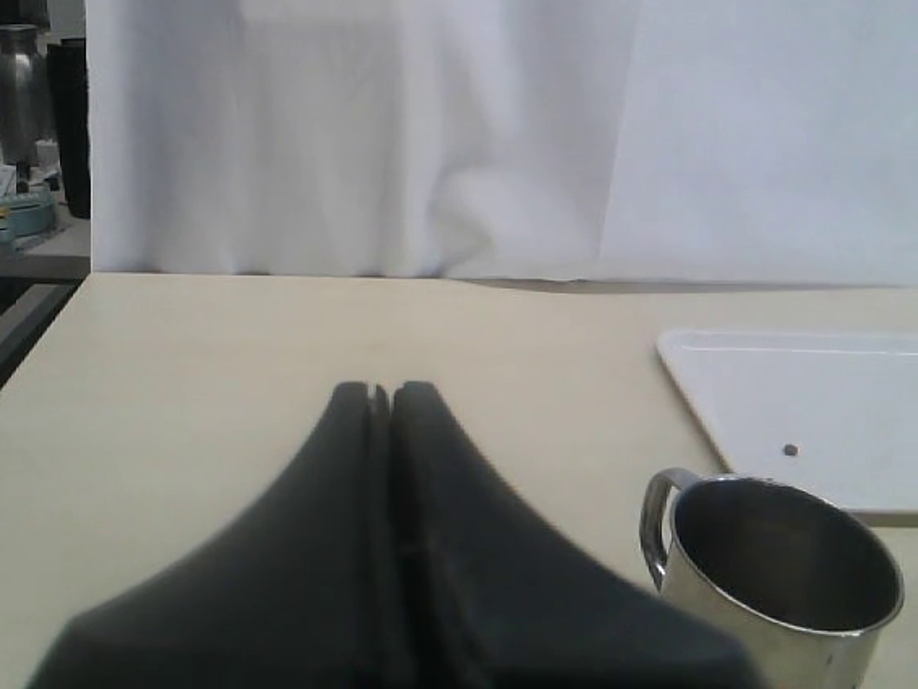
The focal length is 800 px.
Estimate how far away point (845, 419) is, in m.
0.545
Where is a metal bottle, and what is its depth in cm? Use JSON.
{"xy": [18, 72], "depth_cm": 102.2}
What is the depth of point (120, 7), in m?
0.628
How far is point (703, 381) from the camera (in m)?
0.584
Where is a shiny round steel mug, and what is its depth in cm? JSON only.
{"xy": [764, 560], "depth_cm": 32.8}
